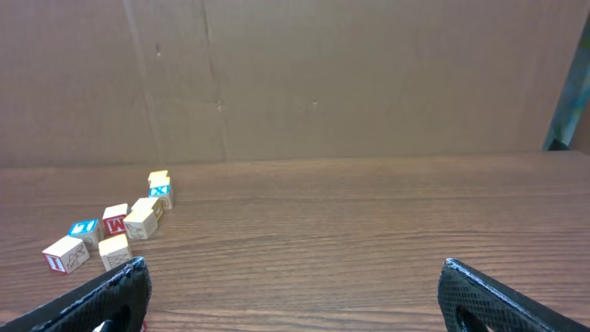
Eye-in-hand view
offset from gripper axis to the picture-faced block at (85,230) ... Left by 10.8 inches, then down by 6.6 inches.
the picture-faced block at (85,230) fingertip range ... 15.9 inches.
